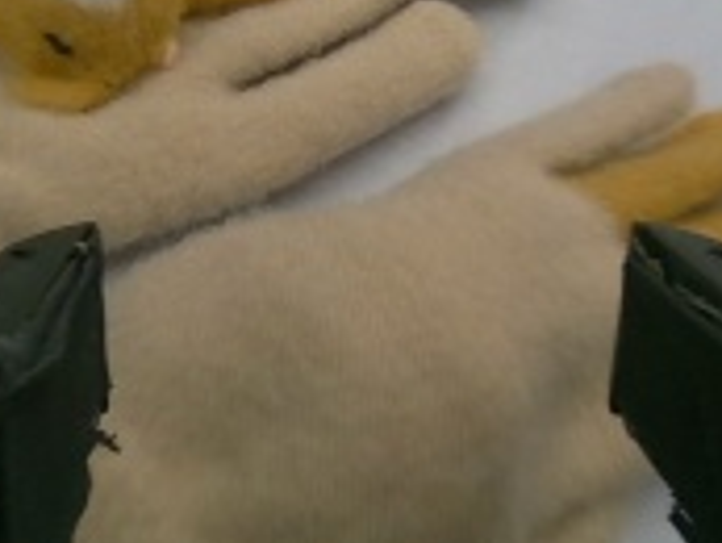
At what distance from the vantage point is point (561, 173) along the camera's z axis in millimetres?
174

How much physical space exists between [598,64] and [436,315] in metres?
0.10

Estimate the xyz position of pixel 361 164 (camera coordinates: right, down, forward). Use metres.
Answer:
(0.000, -0.021, 0.182)

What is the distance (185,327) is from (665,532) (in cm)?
8.8

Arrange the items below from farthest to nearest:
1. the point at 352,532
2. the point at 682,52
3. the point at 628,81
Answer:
1. the point at 682,52
2. the point at 628,81
3. the point at 352,532

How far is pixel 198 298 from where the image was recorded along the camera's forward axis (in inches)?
5.29

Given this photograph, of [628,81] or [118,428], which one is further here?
[628,81]

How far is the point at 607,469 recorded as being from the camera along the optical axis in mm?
150

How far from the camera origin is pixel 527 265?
14.8 cm

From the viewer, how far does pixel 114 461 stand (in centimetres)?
12.4

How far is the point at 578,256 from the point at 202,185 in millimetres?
65

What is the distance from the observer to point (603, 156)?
180 millimetres

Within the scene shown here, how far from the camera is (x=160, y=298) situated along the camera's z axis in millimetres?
135

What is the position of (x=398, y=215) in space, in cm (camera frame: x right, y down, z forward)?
(0.6, -0.9, 15.0)

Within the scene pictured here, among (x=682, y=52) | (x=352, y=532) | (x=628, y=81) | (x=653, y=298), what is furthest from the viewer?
(x=682, y=52)

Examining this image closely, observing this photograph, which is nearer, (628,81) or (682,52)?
(628,81)

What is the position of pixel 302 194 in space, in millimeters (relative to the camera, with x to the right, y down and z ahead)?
(-12, -15, 175)

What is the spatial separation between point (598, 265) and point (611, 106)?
48 mm

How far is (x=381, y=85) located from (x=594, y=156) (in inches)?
1.71

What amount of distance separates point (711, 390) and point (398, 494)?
54mm

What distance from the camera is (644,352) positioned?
0.09 metres

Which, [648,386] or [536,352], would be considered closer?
[648,386]

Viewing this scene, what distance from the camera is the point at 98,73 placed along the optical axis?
16.1 centimetres
